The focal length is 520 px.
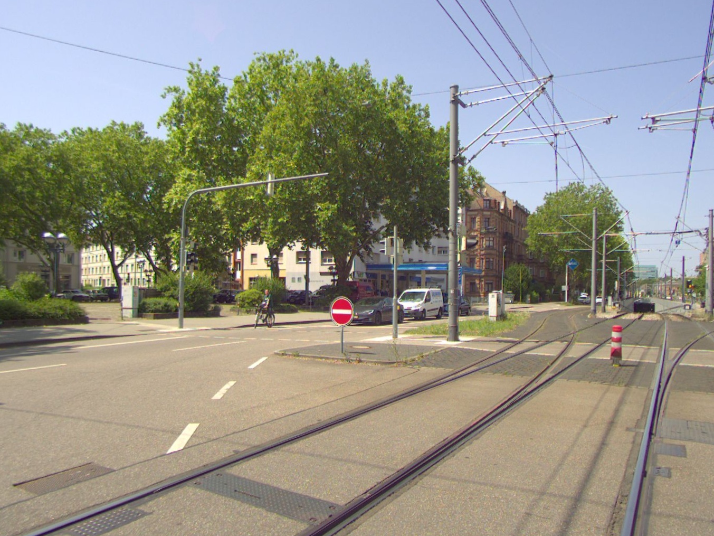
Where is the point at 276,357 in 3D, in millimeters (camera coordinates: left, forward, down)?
(1691, 10774, 1813)

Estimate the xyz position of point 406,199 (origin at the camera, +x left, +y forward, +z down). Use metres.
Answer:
(-4.16, 45.30, -5.65)

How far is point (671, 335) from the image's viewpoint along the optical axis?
58.5 feet

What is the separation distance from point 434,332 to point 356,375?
851 centimetres

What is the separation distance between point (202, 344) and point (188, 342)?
71 centimetres

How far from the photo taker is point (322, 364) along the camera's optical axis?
32.5 feet

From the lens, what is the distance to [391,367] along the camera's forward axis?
966 cm

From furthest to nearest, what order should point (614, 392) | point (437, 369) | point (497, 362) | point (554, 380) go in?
point (497, 362) → point (437, 369) → point (554, 380) → point (614, 392)

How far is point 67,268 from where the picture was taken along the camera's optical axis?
76140mm

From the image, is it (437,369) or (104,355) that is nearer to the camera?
(437,369)

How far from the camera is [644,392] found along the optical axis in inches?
304

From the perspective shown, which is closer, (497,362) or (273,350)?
(497,362)

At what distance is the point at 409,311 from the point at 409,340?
57.7ft

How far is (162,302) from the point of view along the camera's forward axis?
26.3 meters

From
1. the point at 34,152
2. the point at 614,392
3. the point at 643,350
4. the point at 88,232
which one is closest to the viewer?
the point at 614,392

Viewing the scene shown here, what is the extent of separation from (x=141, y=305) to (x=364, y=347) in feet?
57.8

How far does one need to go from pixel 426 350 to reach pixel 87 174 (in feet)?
173

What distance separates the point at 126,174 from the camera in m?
57.6

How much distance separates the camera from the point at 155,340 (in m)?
14.8

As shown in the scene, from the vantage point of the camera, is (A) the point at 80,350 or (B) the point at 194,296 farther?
(B) the point at 194,296

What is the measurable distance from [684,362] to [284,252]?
62.6 metres

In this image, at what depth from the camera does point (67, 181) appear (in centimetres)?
5424

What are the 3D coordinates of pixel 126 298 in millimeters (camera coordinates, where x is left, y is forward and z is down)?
(11579, 25622, 1447)
